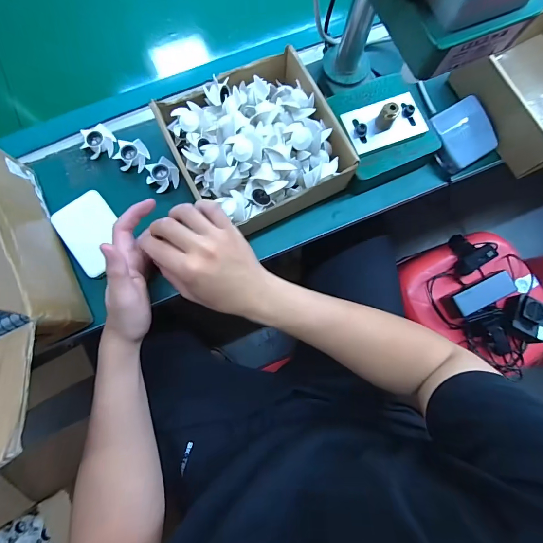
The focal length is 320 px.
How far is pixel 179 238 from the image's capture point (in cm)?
32.3

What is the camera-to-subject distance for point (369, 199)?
0.461 m

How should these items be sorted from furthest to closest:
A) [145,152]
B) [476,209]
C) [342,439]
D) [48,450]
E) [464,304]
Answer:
[476,209] > [48,450] > [464,304] > [145,152] > [342,439]

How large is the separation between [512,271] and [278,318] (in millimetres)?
616

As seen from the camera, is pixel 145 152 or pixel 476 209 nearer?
pixel 145 152

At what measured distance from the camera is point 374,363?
0.375 meters

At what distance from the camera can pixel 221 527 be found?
30.7 cm

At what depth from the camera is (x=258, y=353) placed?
1090 mm

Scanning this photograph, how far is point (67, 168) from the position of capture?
0.448m

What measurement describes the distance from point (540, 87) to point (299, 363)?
1.971ft

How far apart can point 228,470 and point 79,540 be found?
0.162 meters

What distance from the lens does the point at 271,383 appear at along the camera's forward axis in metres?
0.558

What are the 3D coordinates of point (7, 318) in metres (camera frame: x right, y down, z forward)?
(-0.302, 0.054, 0.370)

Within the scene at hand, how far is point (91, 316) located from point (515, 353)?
29.73 inches

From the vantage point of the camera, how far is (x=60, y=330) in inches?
14.53

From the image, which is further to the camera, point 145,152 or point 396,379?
point 145,152

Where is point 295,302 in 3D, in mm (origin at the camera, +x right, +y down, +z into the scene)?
(27, 35, 364)

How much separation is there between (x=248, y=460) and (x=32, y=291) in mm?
305

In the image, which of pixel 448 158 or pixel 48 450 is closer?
pixel 448 158

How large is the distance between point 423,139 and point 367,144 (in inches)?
2.98

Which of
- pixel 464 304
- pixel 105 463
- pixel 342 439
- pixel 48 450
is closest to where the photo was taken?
pixel 105 463

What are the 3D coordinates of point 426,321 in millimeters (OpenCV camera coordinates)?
(326, 105, 681)

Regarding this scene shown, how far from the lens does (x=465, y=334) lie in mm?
656
